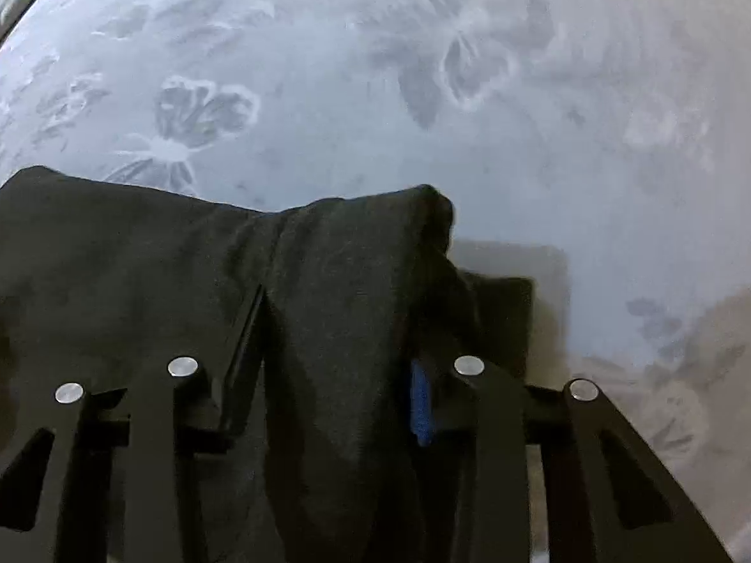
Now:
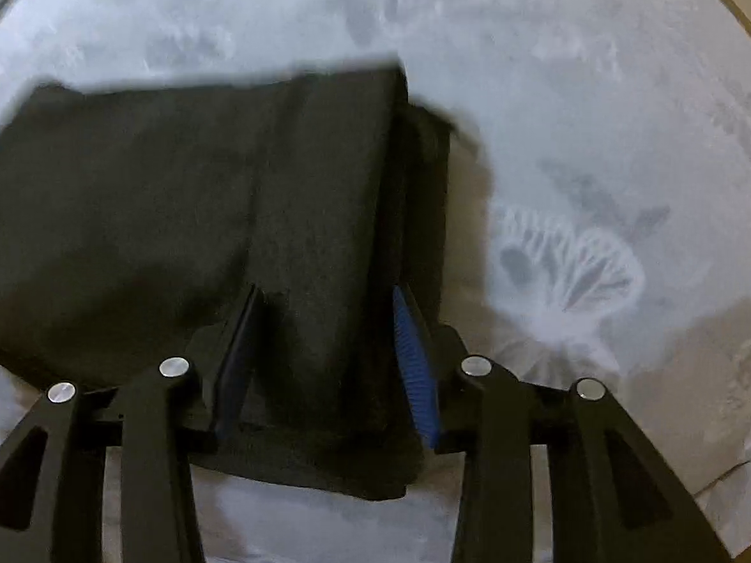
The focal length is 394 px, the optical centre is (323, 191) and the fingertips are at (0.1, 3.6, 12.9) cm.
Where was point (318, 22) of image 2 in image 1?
[363, 81]
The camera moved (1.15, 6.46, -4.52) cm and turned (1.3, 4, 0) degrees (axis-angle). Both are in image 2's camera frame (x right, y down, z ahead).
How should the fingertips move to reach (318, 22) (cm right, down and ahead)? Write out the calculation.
In image 1: (363, 81)
Lens distortion: too large to triangulate
Estimated depth ≈ 26.9 cm
Right of the camera ≈ -0.4 cm
Down from the camera ≈ -12.3 cm
Offset = (right, down, depth) - fingertips = (-0.4, -12.3, 26.9) - (0.1, 3.6, 12.9) = (-0.5, -15.9, 14.0) cm
Would closing now pinch that exact spot? no
